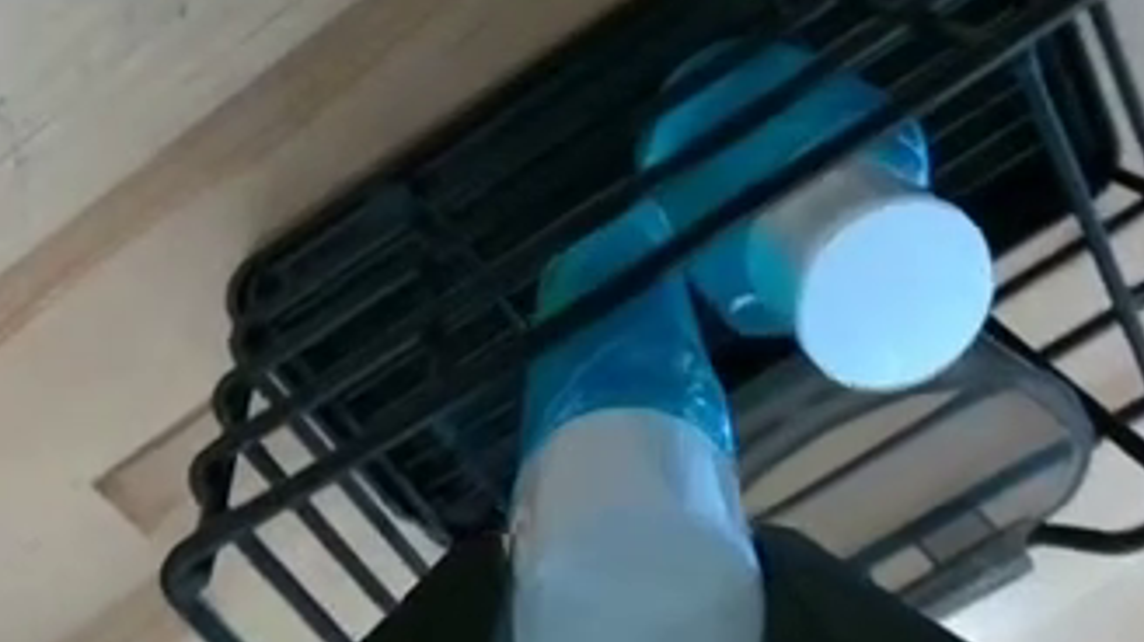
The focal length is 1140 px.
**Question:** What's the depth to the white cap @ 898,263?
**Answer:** Approximately 137 millimetres

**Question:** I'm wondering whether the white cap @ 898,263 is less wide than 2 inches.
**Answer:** Yes

